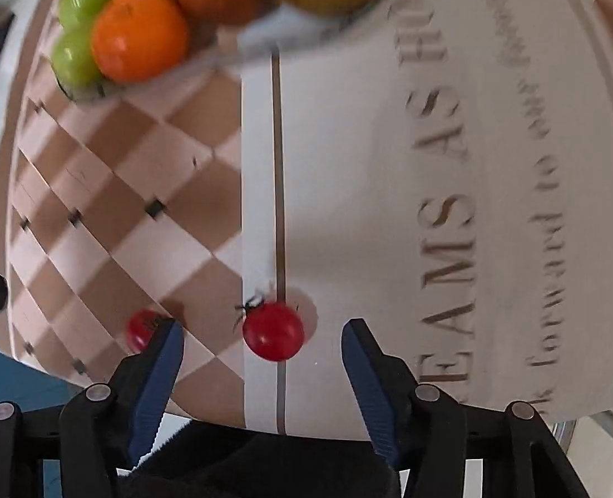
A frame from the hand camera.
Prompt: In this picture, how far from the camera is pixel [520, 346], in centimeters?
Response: 15.7cm

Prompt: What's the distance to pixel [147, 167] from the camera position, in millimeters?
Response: 210mm

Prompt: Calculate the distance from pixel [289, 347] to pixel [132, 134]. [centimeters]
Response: 18.1cm

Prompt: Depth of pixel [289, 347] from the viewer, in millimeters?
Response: 166mm

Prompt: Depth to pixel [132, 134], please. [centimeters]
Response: 21.4cm

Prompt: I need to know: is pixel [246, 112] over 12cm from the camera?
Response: yes

